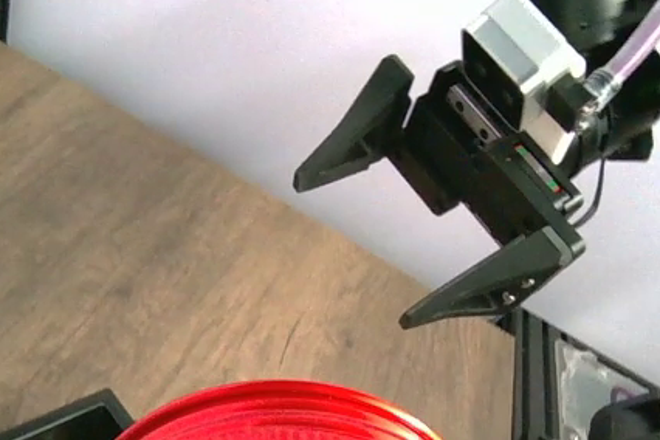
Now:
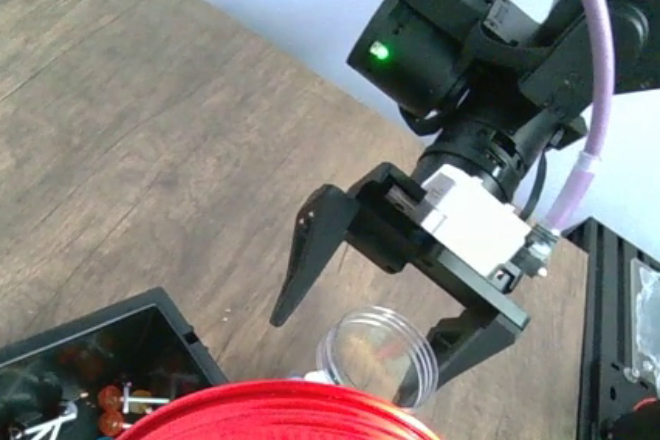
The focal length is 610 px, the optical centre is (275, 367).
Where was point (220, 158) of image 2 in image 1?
[171, 268]
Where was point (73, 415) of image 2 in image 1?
out of view
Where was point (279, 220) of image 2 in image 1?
[225, 320]
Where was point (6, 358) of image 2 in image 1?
out of view
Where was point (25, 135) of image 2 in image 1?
out of view
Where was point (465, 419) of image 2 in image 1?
out of view
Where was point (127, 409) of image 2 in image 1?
out of view
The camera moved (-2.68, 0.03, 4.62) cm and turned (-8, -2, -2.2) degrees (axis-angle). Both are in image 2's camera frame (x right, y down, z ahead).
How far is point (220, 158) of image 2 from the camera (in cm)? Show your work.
In image 1: (171, 268)
Lens distortion: small
With the camera's turn undone = (171, 268) rotated by (8, 2, 2.2) degrees = (195, 175)
Parallax in x = 195 - 220 = -25 px
Pixels from centre = 195 - 275 = -80 px
Depth = (focal length * move right - pixels from centre * move ahead) / parallax = (610 * (-2.68) - (-80) * 4.62) / (-25) = (-1634.8 - (-369.6)) / (-25) = -1265.2 / (-25) = 50.6 cm
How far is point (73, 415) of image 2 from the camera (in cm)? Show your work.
In image 1: out of view, so can't triangulate
Depth ~ 34.4 cm
